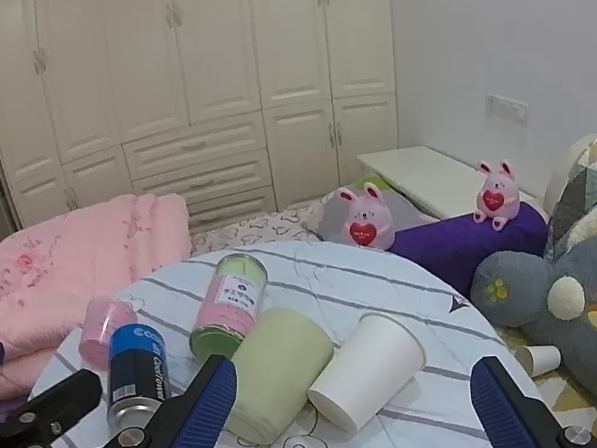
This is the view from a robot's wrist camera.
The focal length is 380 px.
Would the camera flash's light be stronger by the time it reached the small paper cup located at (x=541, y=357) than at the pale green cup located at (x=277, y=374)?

No.

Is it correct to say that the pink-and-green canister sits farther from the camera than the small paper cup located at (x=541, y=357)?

No.

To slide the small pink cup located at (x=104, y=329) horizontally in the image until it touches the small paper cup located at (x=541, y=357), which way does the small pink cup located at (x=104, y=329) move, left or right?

Right.

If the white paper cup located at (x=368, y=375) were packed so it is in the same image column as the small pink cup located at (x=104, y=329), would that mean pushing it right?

No.

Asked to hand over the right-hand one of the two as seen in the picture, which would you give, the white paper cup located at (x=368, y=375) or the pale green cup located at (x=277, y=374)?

The white paper cup.

